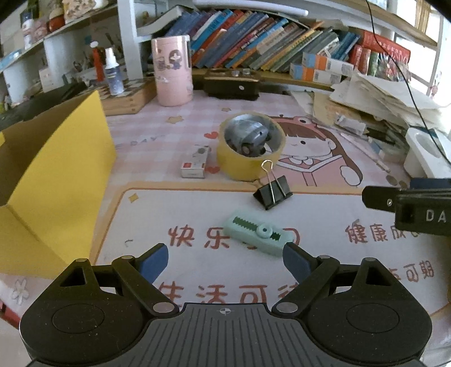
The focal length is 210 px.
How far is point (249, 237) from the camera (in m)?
0.199
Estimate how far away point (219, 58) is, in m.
0.527
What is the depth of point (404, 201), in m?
0.094
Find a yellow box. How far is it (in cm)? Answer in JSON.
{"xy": [57, 158], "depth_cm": 14.7}
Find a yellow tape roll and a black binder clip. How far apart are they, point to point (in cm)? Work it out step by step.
Yellow tape roll: at (240, 167), depth: about 24.9 cm
Black binder clip: at (271, 194), depth: about 23.6 cm
Gap across the image: about 4.7 cm
Depth gap = 24.9 - 23.6 = 1.3 cm
Total distance = sqrt(gap across the image^2 + depth gap^2) = sqrt(4.7^2 + 1.3^2) = 4.9 cm
